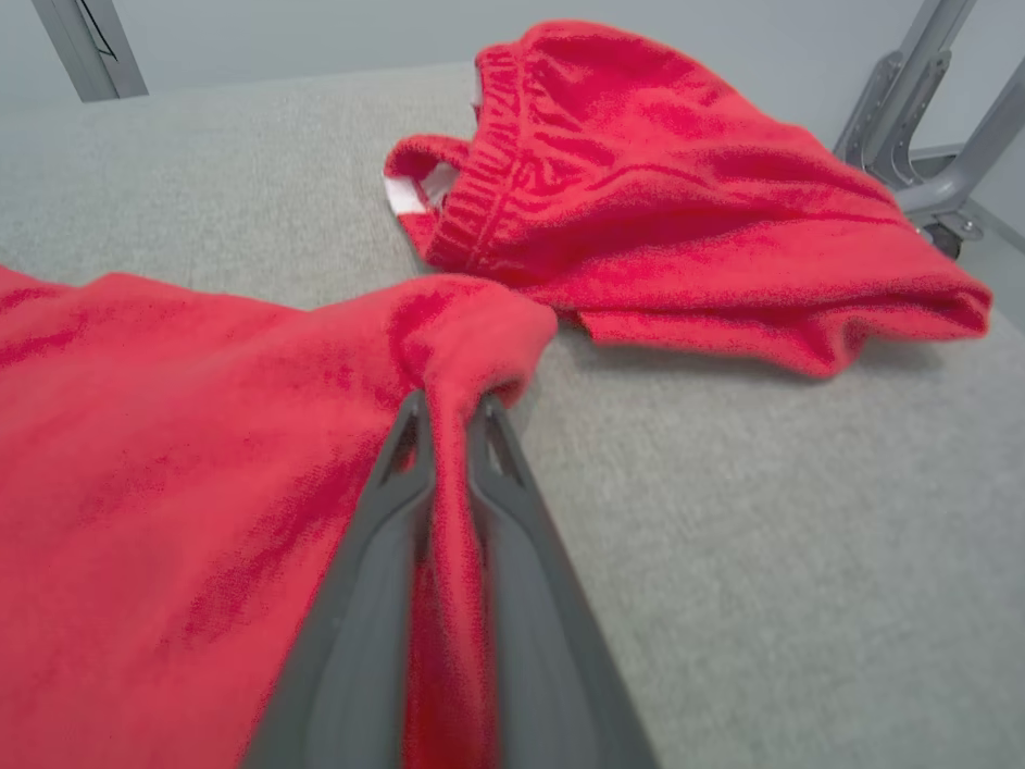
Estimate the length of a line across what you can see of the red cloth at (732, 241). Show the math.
Physical span ≈ 15.5 cm
Edges: (479, 122), (940, 339)
Span in the image = √((940 - 479)² + (339 - 122)²) = 510 px
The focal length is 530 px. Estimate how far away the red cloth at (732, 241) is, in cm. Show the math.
Depth = focal length · physical span / span in the image = 530 · 15.5 / 510 = 16.1 cm
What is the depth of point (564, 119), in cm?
19.6
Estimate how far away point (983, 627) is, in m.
0.121
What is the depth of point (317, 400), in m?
0.133
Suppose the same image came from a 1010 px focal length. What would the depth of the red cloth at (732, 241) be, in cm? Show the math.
Depth = focal length · physical span / span in the image = 1010 · 15.5 / 510 = 30.7 cm
